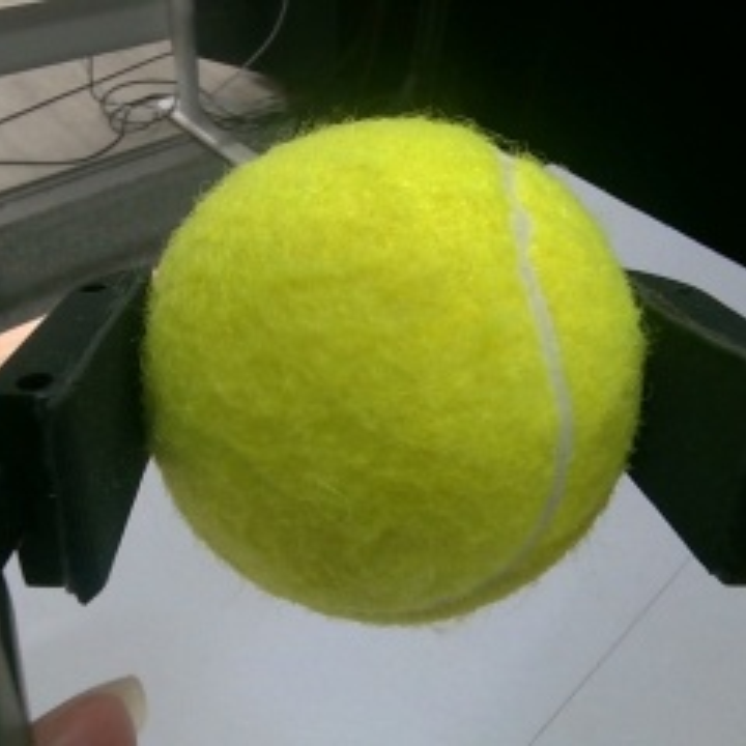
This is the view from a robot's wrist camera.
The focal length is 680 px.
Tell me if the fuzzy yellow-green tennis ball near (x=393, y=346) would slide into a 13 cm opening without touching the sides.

yep

